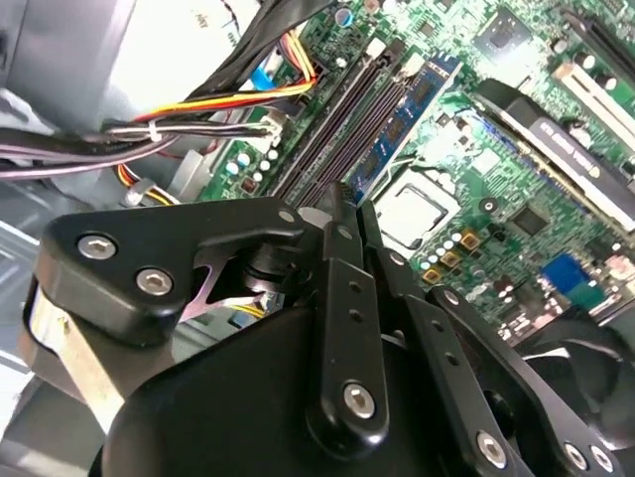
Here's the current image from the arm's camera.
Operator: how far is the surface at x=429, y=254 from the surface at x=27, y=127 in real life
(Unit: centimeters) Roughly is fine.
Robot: roughly 25 centimeters
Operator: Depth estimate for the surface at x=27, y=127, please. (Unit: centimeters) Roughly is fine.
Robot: 20 centimeters, roughly.
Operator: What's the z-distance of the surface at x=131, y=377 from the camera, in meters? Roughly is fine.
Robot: Estimated at 0.07 meters.
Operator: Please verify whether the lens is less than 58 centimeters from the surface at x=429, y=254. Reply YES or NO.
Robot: YES.
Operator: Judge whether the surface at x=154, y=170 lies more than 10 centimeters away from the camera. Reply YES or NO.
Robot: YES.
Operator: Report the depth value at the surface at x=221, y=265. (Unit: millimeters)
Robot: Roughly 102 millimeters from the viewpoint.
